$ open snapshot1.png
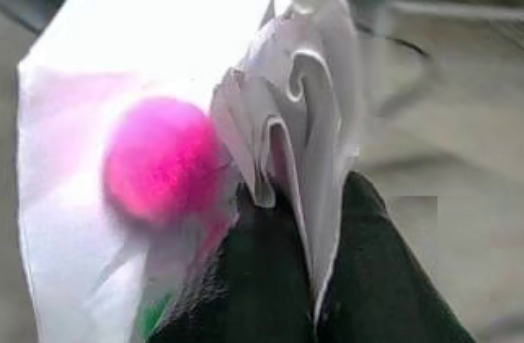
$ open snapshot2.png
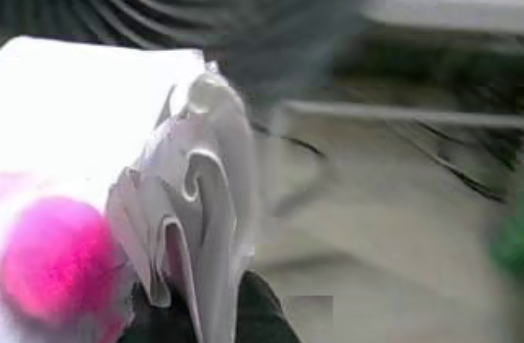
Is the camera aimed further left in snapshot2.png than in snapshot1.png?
No.

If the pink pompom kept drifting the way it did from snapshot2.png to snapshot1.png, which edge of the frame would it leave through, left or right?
Right.

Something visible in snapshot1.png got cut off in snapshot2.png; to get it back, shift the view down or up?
Down.

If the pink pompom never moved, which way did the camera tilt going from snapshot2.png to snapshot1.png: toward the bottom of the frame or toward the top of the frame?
Toward the bottom of the frame.

